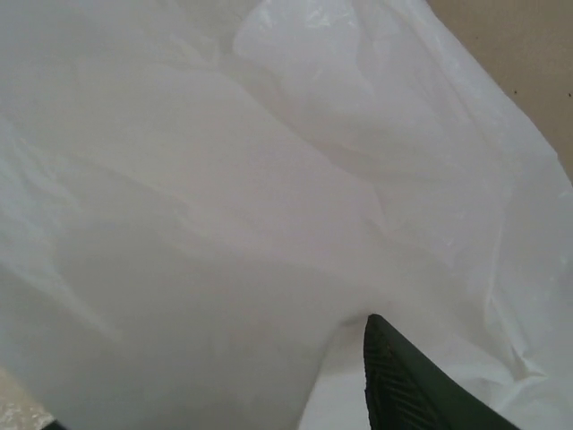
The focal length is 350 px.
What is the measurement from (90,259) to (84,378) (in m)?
0.067

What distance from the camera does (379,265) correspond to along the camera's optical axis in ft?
0.768

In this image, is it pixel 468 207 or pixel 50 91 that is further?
pixel 468 207

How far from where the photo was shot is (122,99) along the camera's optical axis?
0.227 metres

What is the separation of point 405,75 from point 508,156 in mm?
100

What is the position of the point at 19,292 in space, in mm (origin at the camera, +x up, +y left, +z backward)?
(-45, 151, -200)

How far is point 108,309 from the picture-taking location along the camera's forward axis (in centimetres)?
20.5

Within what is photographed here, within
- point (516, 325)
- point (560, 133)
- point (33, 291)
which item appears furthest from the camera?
point (560, 133)

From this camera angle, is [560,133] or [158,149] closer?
[158,149]

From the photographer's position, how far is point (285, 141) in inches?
9.35

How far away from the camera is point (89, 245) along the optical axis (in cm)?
21.0

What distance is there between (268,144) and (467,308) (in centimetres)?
17.3

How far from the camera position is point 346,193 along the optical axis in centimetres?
24.0

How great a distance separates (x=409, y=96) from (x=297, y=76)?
0.089 meters

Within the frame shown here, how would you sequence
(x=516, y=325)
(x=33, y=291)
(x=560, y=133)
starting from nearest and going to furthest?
(x=33, y=291)
(x=516, y=325)
(x=560, y=133)

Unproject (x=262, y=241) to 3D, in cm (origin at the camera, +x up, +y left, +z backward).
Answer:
(-1.8, 1.3, -21.8)

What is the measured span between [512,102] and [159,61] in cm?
25.8

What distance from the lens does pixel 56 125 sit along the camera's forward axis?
0.222m

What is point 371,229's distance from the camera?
0.239 metres

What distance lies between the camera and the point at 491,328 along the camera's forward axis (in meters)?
0.233

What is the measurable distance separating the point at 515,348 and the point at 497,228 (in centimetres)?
8.1

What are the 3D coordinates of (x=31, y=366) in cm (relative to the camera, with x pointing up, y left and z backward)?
(-8.7, 14.3, -19.8)

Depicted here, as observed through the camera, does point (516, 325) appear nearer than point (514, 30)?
Yes
